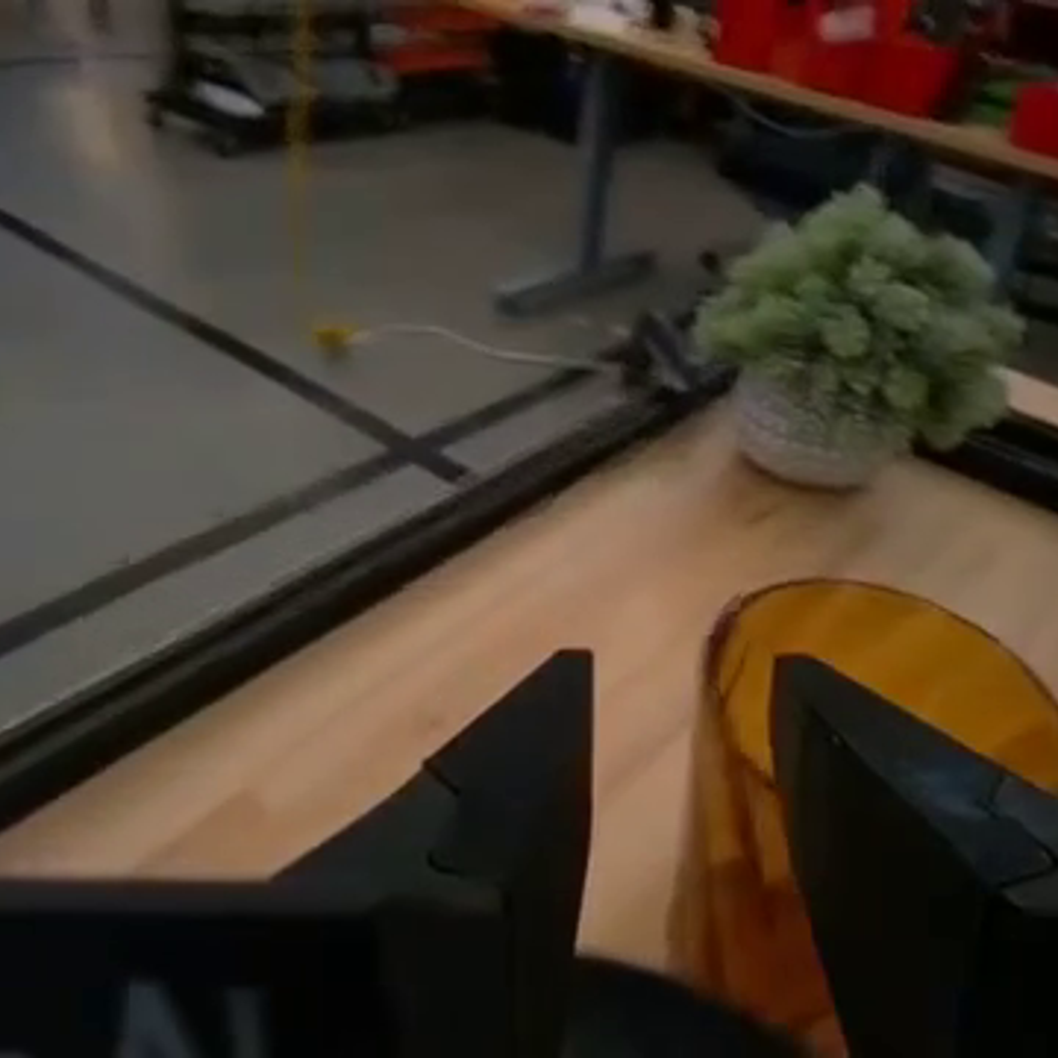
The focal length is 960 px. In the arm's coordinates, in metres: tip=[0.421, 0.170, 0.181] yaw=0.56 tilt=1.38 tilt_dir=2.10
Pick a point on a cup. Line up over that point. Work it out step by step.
Cup: at (953, 683)
Where the gripper would land: below the picture
Error right in the picture ≈ 0.090 m
Error up in the picture ≈ 0.104 m
Picture right, in the arm's axes = (cos(yaw), sin(yaw)) = (cos(0.56), sin(0.56)) = (0.847, 0.531)
Picture up, in the arm's axes = (-sin(yaw), cos(yaw)) = (-0.531, 0.847)
Move = error right · picture right + error up · picture up = 0.090 · (0.847, 0.531) + 0.104 · (-0.531, 0.847) = (0.021, 0.136) m
Goal = tip + move = (0.421, 0.170) + (0.021, 0.136) = (0.442, 0.306) m
Length of the move = √(0.021² + 0.136²) = 0.138 m
Lined up already (within 0.02 m)? 0.138 ≥ 0.02, so no
